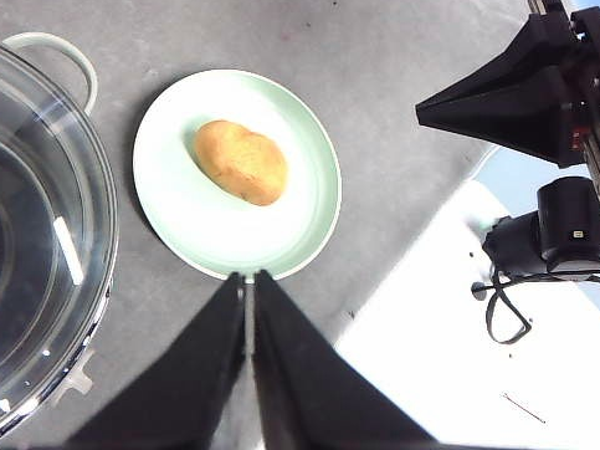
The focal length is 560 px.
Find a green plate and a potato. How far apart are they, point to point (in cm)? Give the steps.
Green plate: at (220, 233), depth ≈ 51.4 cm
Potato: at (242, 160), depth ≈ 49.1 cm
Offset across the image ≈ 6.9 cm
Depth offset = 51.4 - 49.1 = 2.3 cm
Distance = sqrt(offset across the image^2 + depth offset^2) = sqrt(6.9^2 + 2.3^2) = 7.3 cm
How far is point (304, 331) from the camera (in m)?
0.097
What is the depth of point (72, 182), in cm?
36.5
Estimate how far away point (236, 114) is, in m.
0.565
